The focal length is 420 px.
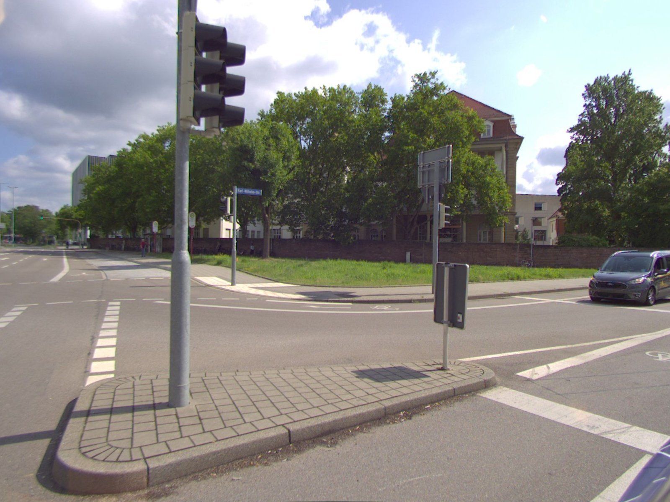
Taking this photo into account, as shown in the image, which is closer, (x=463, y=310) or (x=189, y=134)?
(x=189, y=134)

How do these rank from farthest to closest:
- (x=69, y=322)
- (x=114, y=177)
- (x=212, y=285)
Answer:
(x=114, y=177) > (x=212, y=285) > (x=69, y=322)

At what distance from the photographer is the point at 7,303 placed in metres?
10.1

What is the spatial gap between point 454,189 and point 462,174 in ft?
15.1

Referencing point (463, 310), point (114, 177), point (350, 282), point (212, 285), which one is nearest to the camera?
point (463, 310)

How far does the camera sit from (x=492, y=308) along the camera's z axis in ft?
38.5

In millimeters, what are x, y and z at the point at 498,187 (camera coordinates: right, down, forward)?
(17504, -6560, 44227)

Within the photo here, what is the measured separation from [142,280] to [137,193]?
46.1 m

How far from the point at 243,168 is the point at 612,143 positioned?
46311 mm

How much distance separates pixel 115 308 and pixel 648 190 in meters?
50.9

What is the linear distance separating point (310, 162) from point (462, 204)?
18317 mm

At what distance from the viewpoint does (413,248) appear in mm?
43974

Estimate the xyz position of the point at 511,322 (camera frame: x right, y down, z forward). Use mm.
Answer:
(3975, 1546, 9372)

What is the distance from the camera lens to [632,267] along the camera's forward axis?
15253 mm

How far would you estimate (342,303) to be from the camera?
1223 cm

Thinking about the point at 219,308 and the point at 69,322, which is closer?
the point at 69,322

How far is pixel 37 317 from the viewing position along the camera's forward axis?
26.8 ft

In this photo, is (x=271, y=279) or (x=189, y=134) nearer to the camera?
(x=189, y=134)

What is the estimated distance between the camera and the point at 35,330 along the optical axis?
7042mm

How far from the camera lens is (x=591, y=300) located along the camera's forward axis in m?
14.3

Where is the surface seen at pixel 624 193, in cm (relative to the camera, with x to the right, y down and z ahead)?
(3177, -607, 4554)

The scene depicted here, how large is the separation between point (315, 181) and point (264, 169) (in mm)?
17466

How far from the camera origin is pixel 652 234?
136ft
